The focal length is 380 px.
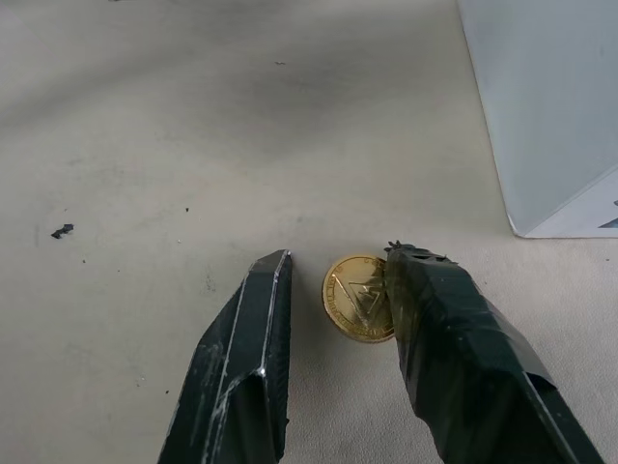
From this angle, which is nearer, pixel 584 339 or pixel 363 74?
pixel 584 339

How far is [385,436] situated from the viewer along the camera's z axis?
0.284 feet

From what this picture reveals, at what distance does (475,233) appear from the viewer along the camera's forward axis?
0.107 m

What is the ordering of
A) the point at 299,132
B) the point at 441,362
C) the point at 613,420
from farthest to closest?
the point at 299,132 > the point at 613,420 > the point at 441,362

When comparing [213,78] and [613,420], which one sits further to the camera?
[213,78]

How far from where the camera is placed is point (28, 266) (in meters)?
0.107

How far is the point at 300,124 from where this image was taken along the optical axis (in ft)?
0.403

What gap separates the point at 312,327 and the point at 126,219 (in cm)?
6.3

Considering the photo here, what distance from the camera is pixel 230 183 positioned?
0.116 metres

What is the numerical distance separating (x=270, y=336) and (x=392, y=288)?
0.040 meters

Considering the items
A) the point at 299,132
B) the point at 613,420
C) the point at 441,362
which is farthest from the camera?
the point at 299,132

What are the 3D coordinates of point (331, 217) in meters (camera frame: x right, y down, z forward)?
(0.008, -0.004, 0.111)

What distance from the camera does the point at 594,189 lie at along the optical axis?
7.9 centimetres

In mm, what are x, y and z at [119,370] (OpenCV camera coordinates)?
(-47, 35, 96)

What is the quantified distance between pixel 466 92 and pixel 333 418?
0.109 metres

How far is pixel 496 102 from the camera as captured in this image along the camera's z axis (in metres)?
0.116

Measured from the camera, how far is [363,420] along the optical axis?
0.288 ft

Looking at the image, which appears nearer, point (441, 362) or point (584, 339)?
point (441, 362)

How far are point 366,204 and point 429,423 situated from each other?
0.061m

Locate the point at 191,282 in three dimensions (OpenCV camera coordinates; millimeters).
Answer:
(-31, 14, 105)

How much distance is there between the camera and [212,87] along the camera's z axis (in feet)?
0.422

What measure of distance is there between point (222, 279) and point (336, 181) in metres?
0.044

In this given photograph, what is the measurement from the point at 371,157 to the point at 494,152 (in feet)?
0.127
